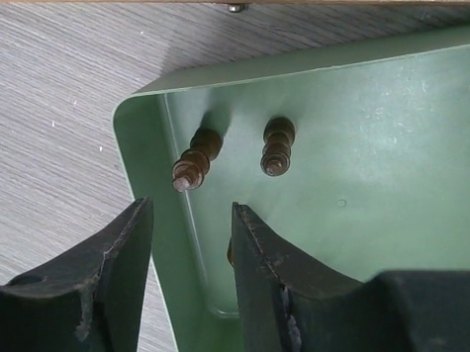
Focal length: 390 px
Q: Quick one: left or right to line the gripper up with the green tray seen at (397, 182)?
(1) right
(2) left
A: (1) right
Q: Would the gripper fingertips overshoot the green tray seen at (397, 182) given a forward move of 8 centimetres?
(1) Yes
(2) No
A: (1) Yes
